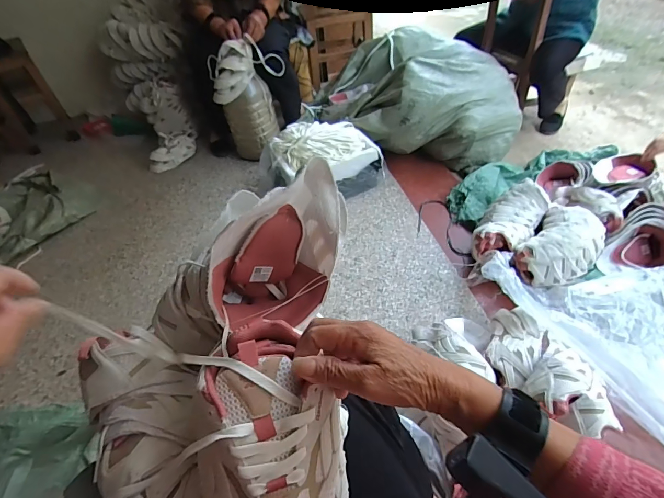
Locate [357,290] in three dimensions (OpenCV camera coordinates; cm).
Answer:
(7.6, 12.5, 111.2)

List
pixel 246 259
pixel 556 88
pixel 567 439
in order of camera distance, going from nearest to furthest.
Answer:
pixel 567 439 < pixel 246 259 < pixel 556 88

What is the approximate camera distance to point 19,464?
0.826 m

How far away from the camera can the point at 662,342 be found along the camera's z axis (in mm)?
903

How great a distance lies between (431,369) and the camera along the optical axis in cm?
29.2

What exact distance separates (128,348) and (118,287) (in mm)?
906

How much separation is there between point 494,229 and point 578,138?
1348mm

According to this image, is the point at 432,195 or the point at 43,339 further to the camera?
the point at 432,195

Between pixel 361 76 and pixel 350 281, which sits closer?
pixel 350 281

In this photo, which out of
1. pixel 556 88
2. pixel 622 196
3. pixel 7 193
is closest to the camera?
pixel 622 196

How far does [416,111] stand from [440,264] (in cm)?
61.5

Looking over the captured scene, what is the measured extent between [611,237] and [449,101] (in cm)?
72.4

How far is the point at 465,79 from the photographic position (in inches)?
56.78

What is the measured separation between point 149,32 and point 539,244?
1.862 m

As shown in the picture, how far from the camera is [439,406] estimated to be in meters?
0.284

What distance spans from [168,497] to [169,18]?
2203 millimetres

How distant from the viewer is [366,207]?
139.6 centimetres

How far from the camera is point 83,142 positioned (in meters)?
1.970

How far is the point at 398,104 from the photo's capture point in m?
1.418

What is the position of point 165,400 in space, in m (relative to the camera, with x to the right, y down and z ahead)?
(-0.184, 0.167, 0.409)

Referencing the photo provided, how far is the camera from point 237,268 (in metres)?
0.444

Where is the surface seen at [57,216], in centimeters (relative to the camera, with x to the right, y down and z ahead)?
(-105.4, -12.6, 142.2)
